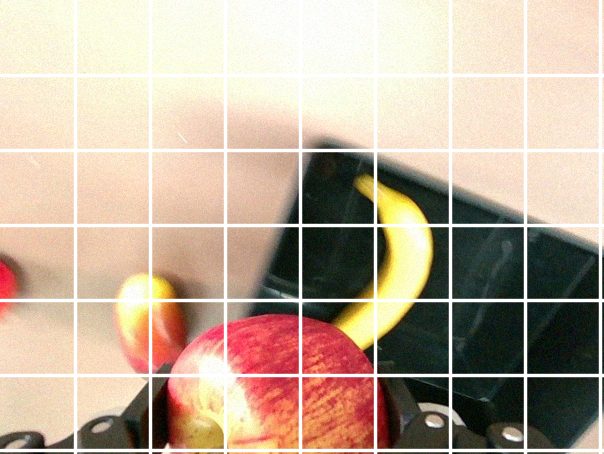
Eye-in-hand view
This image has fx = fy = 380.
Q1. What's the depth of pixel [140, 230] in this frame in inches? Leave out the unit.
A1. 15.3

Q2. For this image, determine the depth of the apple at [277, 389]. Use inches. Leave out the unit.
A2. 4.2

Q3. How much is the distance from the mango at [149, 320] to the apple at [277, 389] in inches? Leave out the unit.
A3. 12.0

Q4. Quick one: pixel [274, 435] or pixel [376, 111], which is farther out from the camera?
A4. pixel [376, 111]

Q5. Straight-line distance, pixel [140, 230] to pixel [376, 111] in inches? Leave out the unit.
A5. 10.2

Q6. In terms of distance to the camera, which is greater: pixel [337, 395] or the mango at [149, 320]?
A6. mango at [149, 320]

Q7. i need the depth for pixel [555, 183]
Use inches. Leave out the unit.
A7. 13.8

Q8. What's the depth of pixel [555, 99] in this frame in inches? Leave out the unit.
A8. 12.7

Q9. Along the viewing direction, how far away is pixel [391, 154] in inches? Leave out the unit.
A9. 13.7

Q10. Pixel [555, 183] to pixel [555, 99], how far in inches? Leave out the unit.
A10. 3.0

